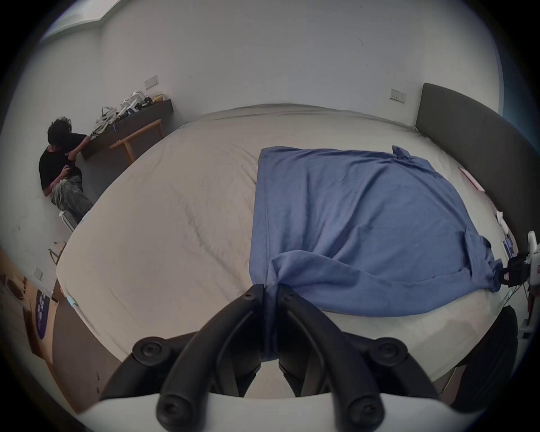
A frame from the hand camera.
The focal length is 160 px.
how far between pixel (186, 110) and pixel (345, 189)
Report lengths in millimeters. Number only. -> 1535
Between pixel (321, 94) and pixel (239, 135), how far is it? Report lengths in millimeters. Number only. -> 913
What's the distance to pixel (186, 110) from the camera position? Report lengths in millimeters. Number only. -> 1126
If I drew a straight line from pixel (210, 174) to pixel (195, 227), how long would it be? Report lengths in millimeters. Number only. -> 181
